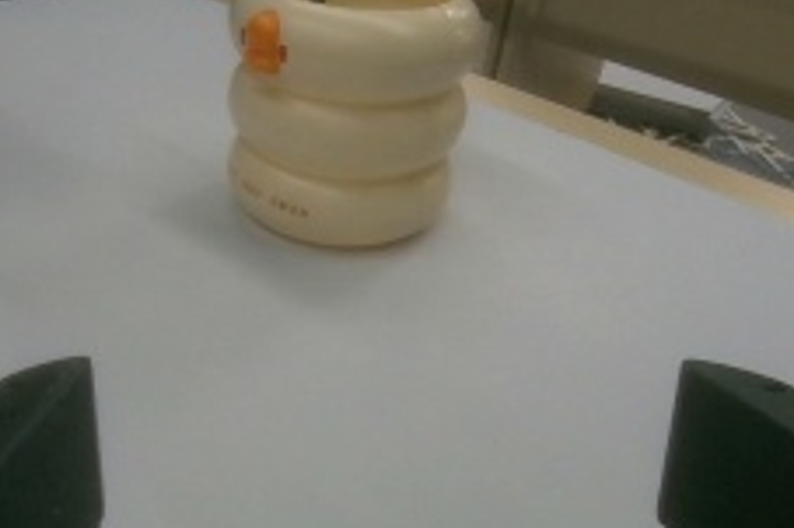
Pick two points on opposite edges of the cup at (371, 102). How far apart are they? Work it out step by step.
Physical size ≈ 9.3 cm
Edges: (233, 100), (464, 105)
Apparent size = sqrt((464 - 233)^2 + (105 - 100)^2) = 231 px
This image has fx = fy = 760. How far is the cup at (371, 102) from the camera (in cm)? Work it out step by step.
Depth = focal length * physical size / apparent size = 760 * 9.3 / 231 = 30.6 cm
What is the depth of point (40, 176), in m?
0.36
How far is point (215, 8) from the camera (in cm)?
56.7
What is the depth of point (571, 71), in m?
1.56
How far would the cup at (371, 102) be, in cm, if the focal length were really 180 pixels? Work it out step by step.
Depth = focal length * physical size / apparent size = 180 * 9.3 / 231 = 7.2 cm
